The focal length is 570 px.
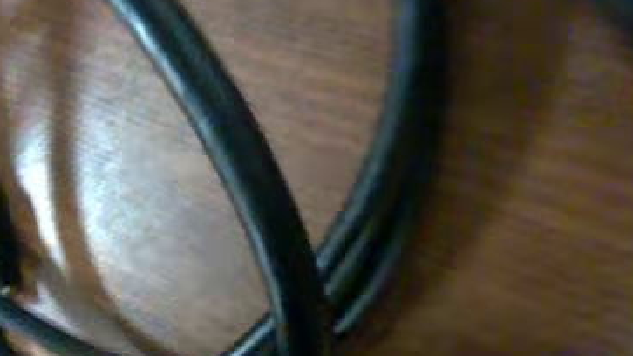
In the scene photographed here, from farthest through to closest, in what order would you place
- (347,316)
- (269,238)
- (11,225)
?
(11,225) → (347,316) → (269,238)

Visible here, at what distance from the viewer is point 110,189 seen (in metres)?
0.11

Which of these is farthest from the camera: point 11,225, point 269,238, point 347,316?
point 11,225

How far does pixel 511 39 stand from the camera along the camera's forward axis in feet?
0.26

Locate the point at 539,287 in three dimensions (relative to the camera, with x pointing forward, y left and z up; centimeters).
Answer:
(8.2, -3.0, -1.5)

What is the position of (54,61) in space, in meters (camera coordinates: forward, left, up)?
(0.105, 0.051, 0.023)

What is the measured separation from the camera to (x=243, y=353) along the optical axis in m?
0.09

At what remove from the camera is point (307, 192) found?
0.307 feet

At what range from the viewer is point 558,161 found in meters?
0.08

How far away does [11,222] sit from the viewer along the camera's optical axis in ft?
0.38

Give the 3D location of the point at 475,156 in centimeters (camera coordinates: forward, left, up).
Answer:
(8.3, -2.1, 0.3)

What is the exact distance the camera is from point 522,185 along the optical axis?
81 millimetres

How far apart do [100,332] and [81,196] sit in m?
0.03

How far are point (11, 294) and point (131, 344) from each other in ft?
0.11

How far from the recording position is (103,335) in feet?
0.37

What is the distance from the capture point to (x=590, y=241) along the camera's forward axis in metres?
0.08

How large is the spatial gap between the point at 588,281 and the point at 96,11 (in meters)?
0.09

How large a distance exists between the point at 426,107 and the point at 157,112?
1.84 inches

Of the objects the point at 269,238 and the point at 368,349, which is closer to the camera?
the point at 269,238

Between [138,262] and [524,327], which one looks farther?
[138,262]

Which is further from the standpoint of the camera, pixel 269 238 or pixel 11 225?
pixel 11 225

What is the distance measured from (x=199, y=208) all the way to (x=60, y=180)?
0.03m
